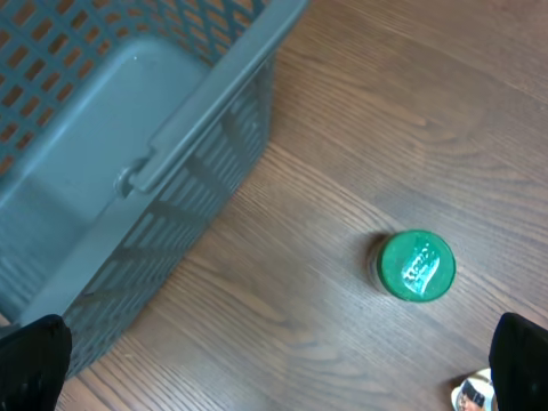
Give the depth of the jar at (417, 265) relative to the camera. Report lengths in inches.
approx. 13.3 in
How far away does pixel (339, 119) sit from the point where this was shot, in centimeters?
approx. 45.1 cm
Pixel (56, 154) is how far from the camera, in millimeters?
approx. 432 mm
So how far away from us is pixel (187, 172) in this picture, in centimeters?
approx. 24.8 cm
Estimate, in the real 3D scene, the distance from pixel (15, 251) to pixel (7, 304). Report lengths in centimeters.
approx. 5.8 cm
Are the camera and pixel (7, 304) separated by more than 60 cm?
no
